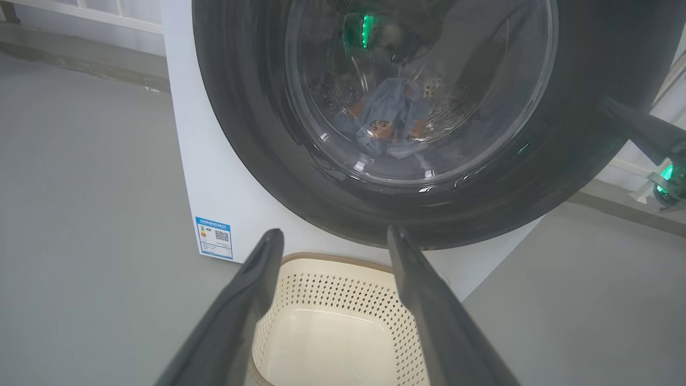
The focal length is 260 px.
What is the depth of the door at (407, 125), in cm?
28.3
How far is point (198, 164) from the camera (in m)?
0.384
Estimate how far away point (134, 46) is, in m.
0.930
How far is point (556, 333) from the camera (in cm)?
55.4
